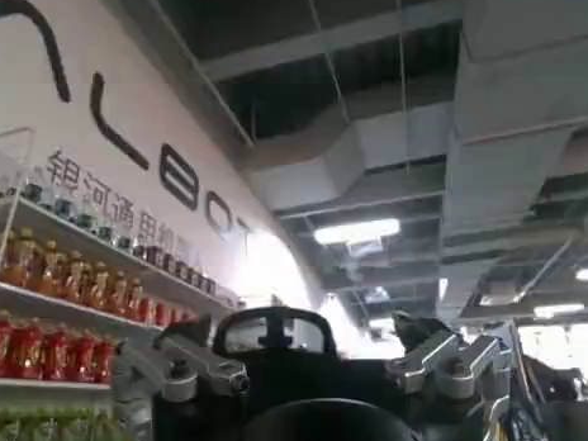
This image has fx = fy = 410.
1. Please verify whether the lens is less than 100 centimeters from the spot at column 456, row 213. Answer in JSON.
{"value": false}
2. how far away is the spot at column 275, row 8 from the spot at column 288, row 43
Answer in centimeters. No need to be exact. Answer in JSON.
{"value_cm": 23}
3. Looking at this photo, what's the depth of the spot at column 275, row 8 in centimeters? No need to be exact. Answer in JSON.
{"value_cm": 228}
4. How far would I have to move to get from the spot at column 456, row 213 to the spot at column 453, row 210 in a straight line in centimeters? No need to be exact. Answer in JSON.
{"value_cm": 5}
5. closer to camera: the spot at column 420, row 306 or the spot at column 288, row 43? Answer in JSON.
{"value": "spot at column 288, row 43"}
